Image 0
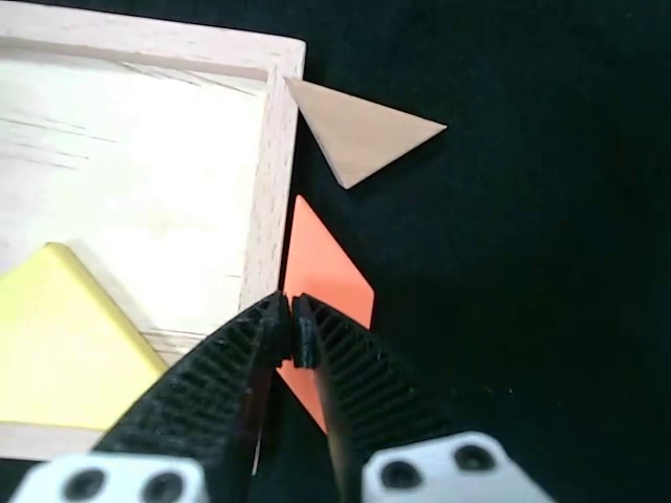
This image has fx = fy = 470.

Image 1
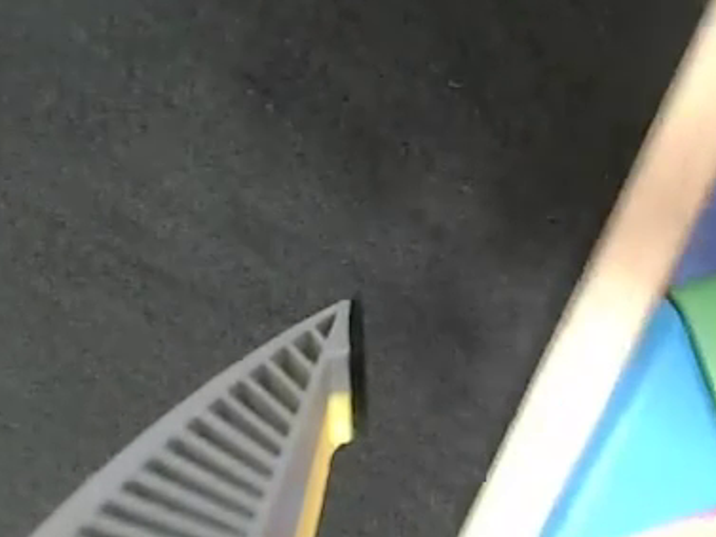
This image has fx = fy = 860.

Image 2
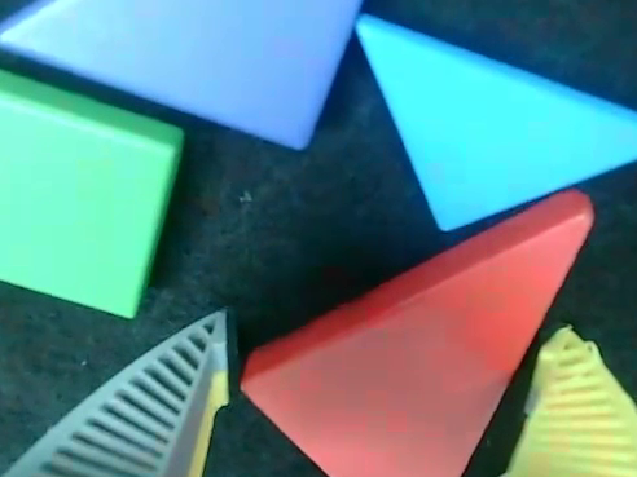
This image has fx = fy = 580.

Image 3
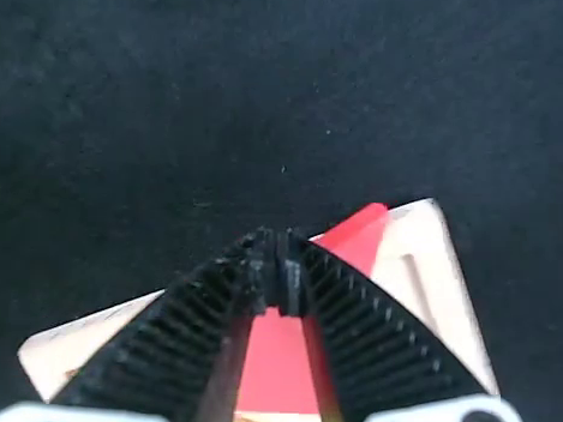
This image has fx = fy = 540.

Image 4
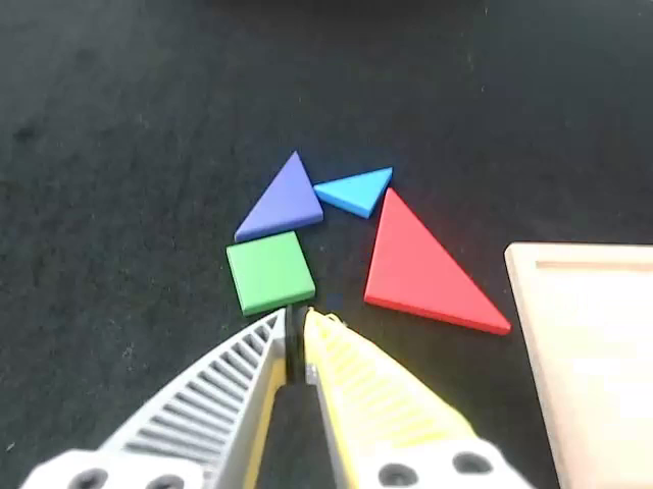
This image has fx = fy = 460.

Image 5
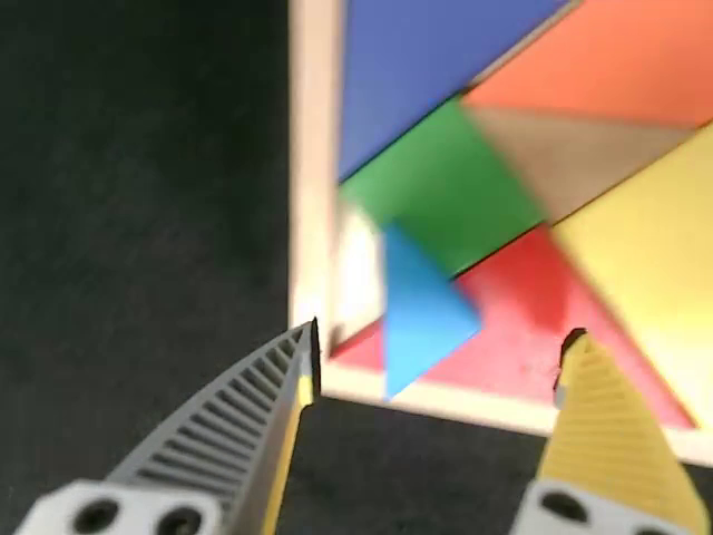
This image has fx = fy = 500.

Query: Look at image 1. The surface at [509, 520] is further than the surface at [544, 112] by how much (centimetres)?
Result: 2.4
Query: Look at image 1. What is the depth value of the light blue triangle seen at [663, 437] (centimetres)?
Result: 15.0
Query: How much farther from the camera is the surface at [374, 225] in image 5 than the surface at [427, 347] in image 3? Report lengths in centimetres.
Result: 5.4
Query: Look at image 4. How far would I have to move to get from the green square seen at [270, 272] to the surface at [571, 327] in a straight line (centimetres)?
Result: 14.9
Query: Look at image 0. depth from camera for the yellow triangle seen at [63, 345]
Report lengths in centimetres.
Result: 13.4
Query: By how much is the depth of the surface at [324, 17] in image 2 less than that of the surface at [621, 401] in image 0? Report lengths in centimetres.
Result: 7.3
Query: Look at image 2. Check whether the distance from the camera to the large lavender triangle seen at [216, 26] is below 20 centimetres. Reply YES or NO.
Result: YES
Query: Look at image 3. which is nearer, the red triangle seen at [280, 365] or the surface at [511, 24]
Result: surface at [511, 24]
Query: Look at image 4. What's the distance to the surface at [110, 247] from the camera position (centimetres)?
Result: 26.2
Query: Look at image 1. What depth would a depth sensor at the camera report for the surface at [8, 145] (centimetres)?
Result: 18.5
